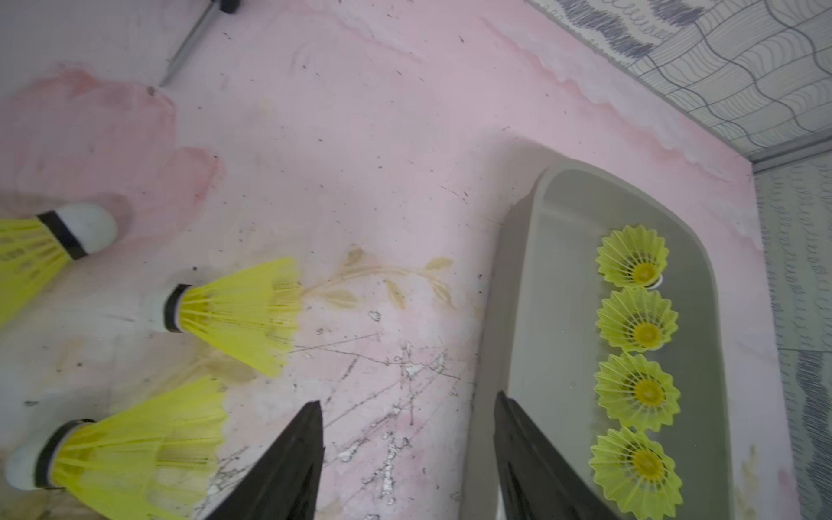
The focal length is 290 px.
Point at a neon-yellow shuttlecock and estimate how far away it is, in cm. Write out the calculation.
Pixel: (631, 261)
Endpoints: (632, 227), (633, 286)
Apparent size = sqrt((633 - 632)^2 + (286 - 227)^2) = 59 px
True size: about 5.9 cm
Distance from the camera = focal length * true size / apparent size = 290 * 5.9 / 59 = 29.0 cm
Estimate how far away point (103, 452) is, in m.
0.14
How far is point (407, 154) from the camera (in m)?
0.26
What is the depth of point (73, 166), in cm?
17.1
